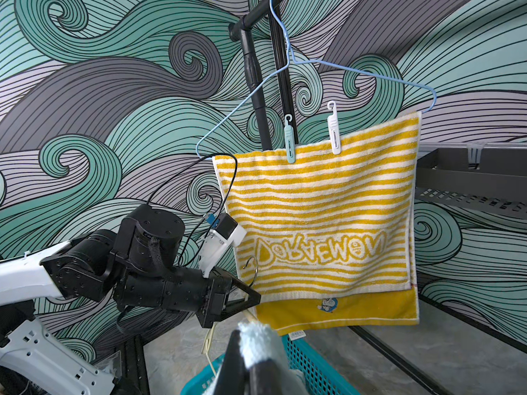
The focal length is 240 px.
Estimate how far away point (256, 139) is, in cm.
83.1
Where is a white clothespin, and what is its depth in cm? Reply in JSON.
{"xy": [334, 135], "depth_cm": 37.5}
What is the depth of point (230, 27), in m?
0.452
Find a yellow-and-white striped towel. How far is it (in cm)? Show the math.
Location: (323, 211)
Endpoints: (320, 142), (338, 297)
Apparent size = √((338 - 320)² + (297 - 142)²) = 156 px
True size ≈ 29.2 cm
Depth = focal length · true size / apparent size = 240 · 29.2 / 156 = 44.9 cm
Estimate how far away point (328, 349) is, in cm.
58.8
